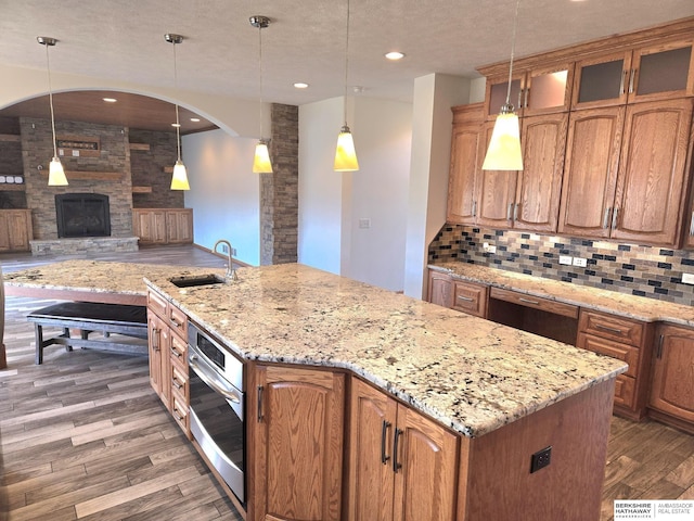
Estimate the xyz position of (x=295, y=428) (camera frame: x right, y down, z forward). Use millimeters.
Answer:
(-210, 682, 1815)

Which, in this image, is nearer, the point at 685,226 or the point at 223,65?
the point at 685,226

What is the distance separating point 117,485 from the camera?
2316 millimetres

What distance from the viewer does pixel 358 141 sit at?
18.5ft

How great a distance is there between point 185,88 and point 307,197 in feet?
6.68

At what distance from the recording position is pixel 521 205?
375 cm

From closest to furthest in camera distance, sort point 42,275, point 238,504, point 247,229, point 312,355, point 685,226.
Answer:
point 312,355
point 238,504
point 685,226
point 42,275
point 247,229

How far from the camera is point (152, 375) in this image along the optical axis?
10.4ft

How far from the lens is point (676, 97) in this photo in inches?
110

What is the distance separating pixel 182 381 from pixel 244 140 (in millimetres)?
6278

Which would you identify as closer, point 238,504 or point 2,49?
point 238,504

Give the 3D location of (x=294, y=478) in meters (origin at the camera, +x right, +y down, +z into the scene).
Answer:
(-0.22, 0.90, 1.85)

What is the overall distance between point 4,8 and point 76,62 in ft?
4.42

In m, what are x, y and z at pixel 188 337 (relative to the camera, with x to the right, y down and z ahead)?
(-0.85, 0.41, 2.39)

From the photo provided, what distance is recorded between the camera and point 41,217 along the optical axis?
9.43m

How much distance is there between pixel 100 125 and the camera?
380 inches

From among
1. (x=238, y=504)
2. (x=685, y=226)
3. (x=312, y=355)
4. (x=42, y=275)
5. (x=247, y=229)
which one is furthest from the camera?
(x=247, y=229)

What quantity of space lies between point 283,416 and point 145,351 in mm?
2303

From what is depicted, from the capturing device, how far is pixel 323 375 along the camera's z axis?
175 cm

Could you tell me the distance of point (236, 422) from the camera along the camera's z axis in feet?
6.45

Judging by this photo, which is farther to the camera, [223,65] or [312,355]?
[223,65]

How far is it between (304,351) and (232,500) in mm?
945

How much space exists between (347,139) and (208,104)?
3614 mm
